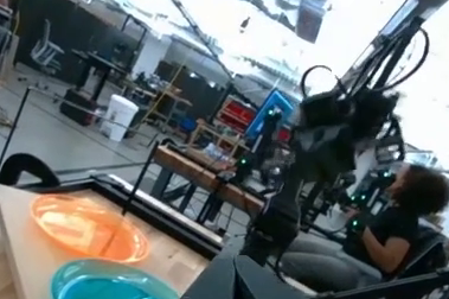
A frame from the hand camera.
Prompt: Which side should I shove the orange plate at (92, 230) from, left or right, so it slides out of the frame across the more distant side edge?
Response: left

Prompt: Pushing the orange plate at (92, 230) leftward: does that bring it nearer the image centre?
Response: no

